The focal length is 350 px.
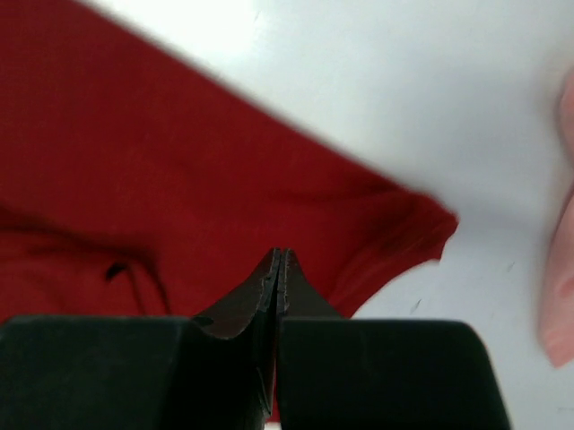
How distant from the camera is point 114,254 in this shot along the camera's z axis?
21.9 cm

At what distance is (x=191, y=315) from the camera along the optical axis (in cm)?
23.7

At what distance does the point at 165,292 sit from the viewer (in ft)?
0.757

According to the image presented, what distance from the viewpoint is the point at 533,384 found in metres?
0.249

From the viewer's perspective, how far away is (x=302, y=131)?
0.187 metres

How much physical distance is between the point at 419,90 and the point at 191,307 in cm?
19.0

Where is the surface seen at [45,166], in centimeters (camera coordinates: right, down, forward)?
(-14.1, -2.7, 19.8)

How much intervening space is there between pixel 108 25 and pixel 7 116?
7.7 centimetres

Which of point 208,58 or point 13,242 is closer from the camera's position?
point 208,58

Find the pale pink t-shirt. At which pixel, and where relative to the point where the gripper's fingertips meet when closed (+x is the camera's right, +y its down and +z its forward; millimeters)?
[557, 295], offset (159, 29, 54)

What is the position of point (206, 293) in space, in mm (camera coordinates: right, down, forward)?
(-57, 52, 229)

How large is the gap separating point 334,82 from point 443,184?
0.267ft

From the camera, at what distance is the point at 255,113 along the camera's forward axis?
0.603 ft

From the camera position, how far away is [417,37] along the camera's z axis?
6.55 inches

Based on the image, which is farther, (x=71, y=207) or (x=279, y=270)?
(x=71, y=207)

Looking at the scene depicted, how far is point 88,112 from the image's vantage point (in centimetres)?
18.5

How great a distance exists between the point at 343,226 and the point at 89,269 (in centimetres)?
16.3

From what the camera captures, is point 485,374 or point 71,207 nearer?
point 485,374
